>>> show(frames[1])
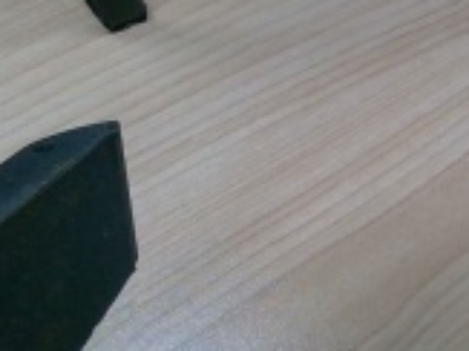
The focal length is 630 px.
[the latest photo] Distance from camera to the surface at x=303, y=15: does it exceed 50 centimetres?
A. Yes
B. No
B. No
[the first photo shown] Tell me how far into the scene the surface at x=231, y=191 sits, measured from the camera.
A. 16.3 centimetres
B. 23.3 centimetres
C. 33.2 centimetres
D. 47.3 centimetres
A. 16.3 centimetres
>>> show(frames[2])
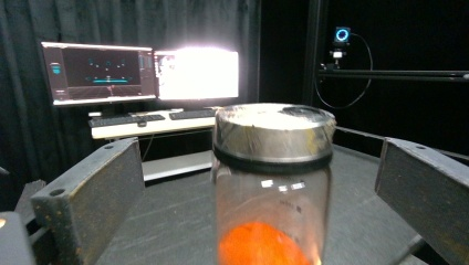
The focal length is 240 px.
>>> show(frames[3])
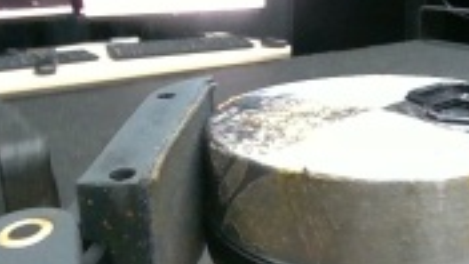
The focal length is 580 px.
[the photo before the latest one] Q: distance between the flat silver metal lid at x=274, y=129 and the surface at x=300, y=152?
1.2 centimetres
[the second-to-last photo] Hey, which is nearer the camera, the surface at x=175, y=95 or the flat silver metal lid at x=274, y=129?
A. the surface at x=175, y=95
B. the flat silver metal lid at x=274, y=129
B. the flat silver metal lid at x=274, y=129
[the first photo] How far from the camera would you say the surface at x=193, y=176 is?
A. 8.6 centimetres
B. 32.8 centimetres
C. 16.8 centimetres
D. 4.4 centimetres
C. 16.8 centimetres
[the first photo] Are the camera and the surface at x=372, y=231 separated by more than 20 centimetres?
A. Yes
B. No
B. No
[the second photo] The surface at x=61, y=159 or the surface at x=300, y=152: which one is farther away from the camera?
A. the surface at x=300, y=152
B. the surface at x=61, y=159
B. the surface at x=61, y=159
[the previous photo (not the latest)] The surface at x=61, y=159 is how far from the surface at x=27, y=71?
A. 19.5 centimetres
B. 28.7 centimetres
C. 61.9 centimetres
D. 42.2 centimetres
C. 61.9 centimetres
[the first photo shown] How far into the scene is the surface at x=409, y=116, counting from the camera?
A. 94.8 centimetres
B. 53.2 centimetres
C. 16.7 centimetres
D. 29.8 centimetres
C. 16.7 centimetres
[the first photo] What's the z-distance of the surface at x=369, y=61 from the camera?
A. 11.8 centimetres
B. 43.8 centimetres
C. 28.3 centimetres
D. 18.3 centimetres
D. 18.3 centimetres
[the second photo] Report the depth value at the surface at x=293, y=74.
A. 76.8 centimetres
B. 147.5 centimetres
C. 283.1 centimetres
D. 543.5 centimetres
B. 147.5 centimetres
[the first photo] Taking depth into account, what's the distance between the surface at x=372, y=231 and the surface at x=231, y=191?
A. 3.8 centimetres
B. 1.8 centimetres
A. 3.8 centimetres
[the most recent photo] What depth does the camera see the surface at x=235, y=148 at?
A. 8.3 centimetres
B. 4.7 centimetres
A. 8.3 centimetres
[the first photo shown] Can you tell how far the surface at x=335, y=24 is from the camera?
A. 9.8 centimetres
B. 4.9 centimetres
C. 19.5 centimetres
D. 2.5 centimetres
C. 19.5 centimetres
